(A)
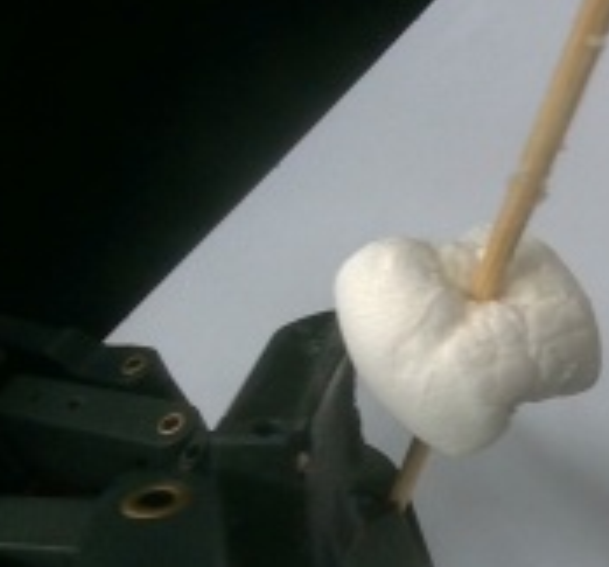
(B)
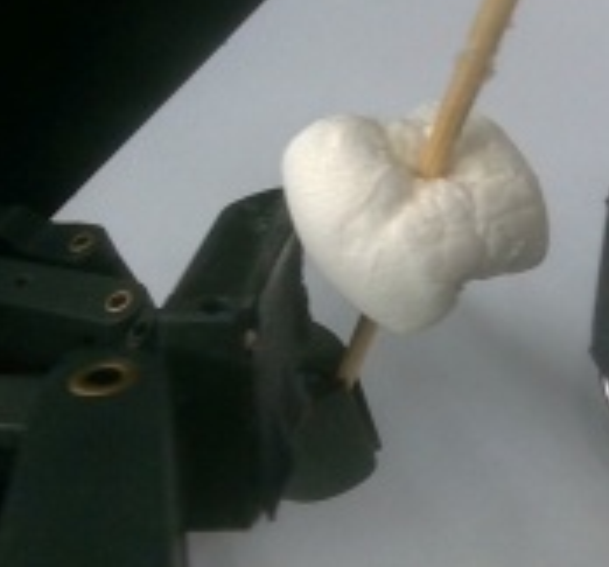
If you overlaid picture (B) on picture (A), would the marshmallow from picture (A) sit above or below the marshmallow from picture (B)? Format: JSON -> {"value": "below"}
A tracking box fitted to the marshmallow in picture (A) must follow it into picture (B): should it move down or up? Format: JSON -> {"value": "up"}
